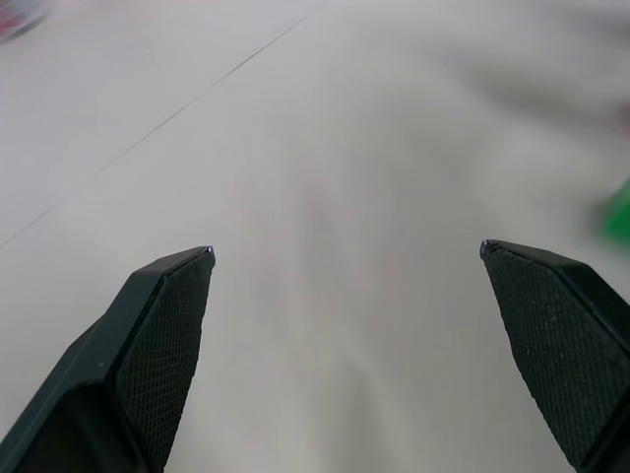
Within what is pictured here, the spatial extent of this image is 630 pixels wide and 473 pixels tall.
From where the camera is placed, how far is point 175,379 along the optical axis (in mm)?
73

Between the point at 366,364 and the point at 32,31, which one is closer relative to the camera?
the point at 366,364

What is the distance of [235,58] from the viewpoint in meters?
0.32

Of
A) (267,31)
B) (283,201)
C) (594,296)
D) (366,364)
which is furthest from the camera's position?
(267,31)

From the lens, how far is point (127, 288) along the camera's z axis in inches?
2.79

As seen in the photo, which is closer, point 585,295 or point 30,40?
point 585,295

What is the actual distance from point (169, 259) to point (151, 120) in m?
0.24

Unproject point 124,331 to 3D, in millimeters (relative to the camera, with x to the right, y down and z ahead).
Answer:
(-30, 15, 60)

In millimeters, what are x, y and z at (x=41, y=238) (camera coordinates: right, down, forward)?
(-167, 1, 232)

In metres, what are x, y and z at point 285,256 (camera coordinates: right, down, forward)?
(-0.016, 0.010, 0.202)

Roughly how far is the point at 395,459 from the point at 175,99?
0.28 m

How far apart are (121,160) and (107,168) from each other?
1.0 cm

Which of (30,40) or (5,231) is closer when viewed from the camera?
(5,231)

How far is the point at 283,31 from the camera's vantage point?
34.0 centimetres

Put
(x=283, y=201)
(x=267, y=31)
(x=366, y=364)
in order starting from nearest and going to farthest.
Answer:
(x=366, y=364) < (x=283, y=201) < (x=267, y=31)

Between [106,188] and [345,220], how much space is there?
15.9 centimetres

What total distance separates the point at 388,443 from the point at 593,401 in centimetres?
10.0

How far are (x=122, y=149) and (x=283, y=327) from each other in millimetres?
187

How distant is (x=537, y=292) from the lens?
0.08m

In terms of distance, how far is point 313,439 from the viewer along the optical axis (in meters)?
0.15

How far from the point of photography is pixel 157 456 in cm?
6.6

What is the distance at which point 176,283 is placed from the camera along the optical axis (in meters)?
0.07

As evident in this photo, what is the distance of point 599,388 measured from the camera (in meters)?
0.06
